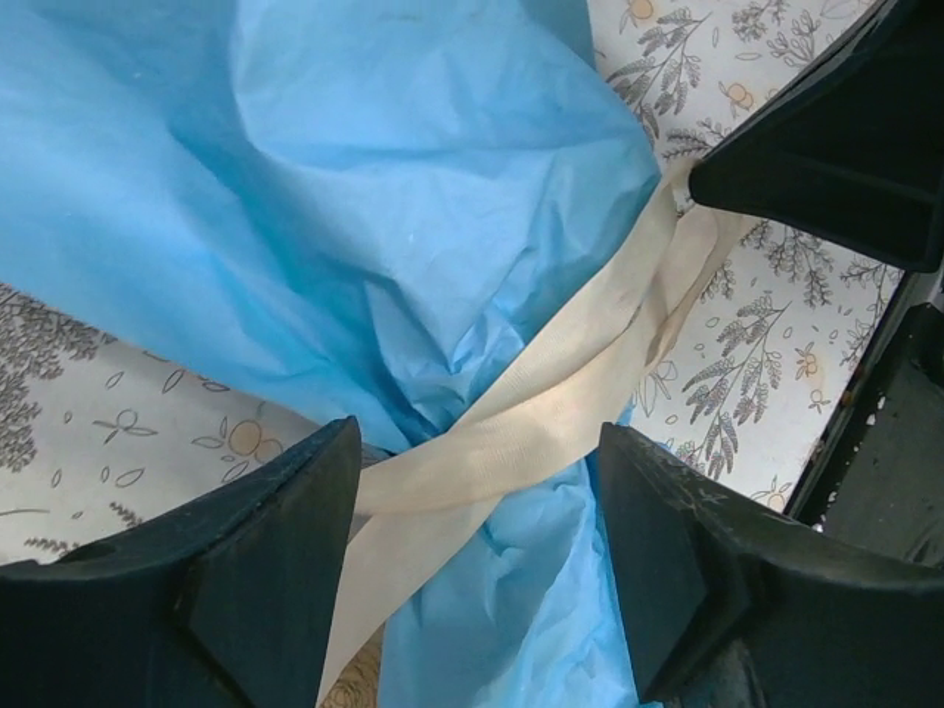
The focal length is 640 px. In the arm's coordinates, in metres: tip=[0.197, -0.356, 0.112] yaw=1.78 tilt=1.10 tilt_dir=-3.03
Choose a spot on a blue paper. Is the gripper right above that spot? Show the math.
Blue paper: pixel (316, 191)
Going straight down, the gripper lands at: (458, 450)
Offset right in the image: about -0.040 m
Offset up in the image: about 0.059 m
Image right, in the arm's axes = (cos(yaw), sin(yaw)) = (cos(1.78), sin(1.78)) = (-0.208, 0.978)
Image up, in the arm's axes = (-sin(yaw), cos(yaw)) = (-0.978, -0.208)
Move = offset right * image right + offset up * image up = -0.040 * (-0.208, 0.978) + 0.059 * (-0.978, -0.208) = (-0.049, -0.051) m
Goal = tip + move = (0.197, -0.356) + (-0.049, -0.051) = (0.148, -0.407) m
Distance to move = sqrt((-0.049)^2 + (-0.051)^2) = 0.071 m
Lined up (within 0.02 m)? 0.071 >= 0.02, so no
